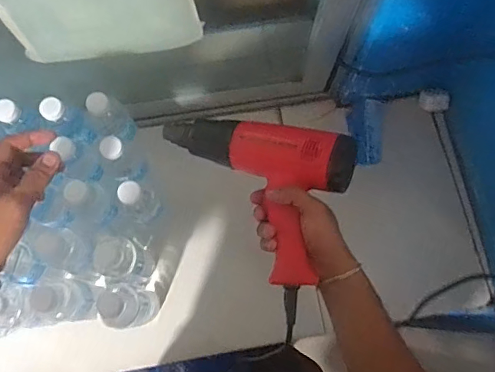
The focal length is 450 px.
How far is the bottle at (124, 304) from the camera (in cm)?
68.4
